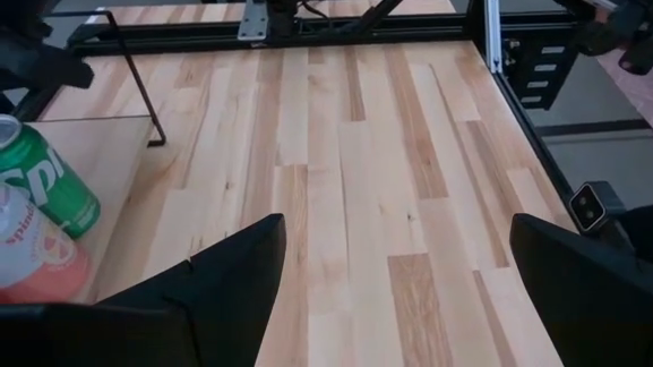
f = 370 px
**For alignment with the green can at (34, 169), would you move the gripper left or right? Tell me briefly.**
Left, as far as I can tell.

**How far ahead along the tool axis is the green can at (34, 169) from the TCP? Report lengths in cm. Tell me briefly.**
Looks like 18.0 centimetres.

